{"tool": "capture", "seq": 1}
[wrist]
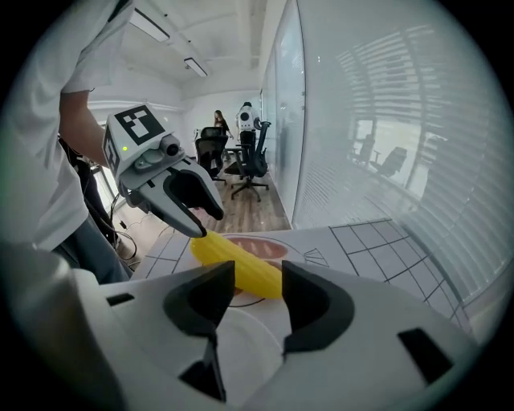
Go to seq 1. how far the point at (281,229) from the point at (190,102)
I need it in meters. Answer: about 4.13m
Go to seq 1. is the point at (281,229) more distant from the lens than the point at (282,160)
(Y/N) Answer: N
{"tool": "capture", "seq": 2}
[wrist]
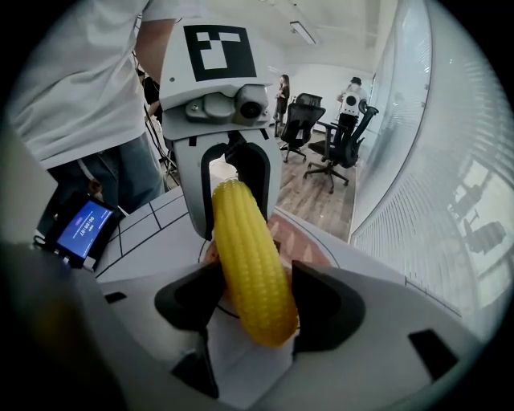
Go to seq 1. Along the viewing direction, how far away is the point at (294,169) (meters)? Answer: about 1.06m
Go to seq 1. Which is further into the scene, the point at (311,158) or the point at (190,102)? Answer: the point at (190,102)
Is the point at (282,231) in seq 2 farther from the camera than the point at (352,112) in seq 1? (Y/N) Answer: N
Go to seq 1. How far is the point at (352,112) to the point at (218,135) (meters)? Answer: about 1.49m
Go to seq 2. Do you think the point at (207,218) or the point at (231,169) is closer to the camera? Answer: the point at (207,218)
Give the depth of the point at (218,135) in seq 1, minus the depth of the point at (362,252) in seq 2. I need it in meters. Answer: 1.32m
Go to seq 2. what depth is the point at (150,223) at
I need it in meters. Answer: about 0.15m
